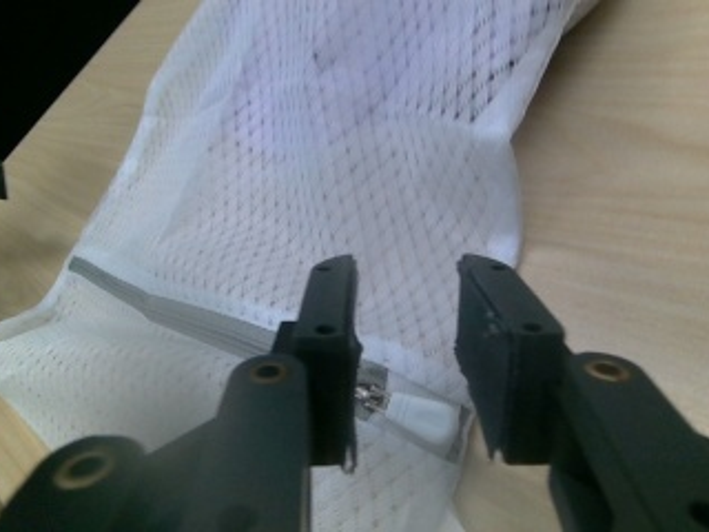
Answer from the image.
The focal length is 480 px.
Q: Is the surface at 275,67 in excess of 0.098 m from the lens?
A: Yes
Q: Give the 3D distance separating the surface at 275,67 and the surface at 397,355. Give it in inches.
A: 6.3 in
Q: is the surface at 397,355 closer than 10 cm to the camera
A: No
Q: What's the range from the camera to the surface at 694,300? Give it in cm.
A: 13.6 cm
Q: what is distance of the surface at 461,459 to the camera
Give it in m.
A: 0.144 m
